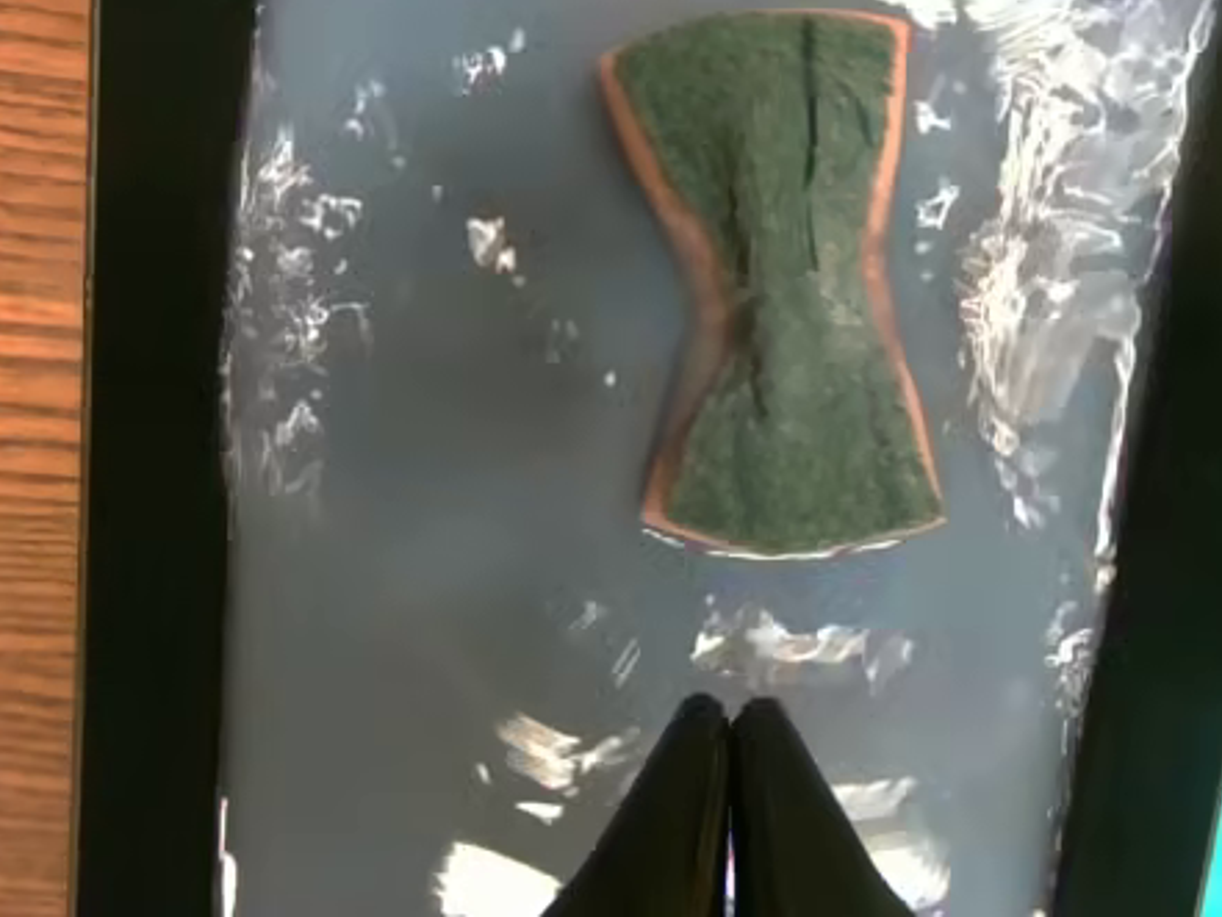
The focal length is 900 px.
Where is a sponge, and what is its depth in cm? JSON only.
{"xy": [782, 283], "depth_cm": 14.4}
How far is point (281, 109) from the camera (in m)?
0.16
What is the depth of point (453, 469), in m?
0.17
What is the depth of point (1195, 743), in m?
0.16
